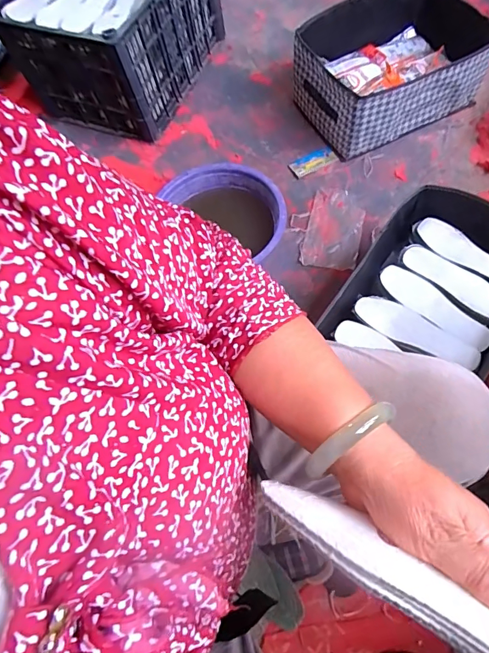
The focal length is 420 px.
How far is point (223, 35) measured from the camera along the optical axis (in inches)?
53.18

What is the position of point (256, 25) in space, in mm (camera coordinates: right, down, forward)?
(48, -1005, 1403)

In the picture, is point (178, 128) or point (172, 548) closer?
point (172, 548)

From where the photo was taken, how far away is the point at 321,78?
3.279 feet

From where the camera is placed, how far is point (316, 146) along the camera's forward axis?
109.6cm

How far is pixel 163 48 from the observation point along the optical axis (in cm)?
115.0

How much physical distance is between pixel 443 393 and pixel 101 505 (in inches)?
11.75

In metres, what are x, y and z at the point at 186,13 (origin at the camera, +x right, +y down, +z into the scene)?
(-0.155, -0.874, 1.194)

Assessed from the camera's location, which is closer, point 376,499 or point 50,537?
point 50,537

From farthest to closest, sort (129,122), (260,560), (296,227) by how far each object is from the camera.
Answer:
1. (129,122)
2. (296,227)
3. (260,560)

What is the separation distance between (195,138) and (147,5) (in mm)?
307

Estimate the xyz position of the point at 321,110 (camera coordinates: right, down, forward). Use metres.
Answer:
(0.202, -0.551, 1.056)

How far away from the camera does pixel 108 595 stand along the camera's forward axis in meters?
0.204

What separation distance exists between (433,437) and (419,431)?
0.013m

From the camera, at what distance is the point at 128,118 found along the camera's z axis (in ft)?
3.851

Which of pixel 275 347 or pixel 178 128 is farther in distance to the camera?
pixel 178 128

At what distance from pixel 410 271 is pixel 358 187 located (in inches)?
14.06

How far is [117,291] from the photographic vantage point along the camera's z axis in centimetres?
23.4

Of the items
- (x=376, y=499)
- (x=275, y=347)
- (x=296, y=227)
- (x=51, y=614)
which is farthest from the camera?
(x=296, y=227)

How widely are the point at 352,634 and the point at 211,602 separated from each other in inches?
22.95

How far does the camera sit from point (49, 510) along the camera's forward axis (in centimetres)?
18.8

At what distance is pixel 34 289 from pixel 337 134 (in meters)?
1.028

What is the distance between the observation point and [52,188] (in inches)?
8.08
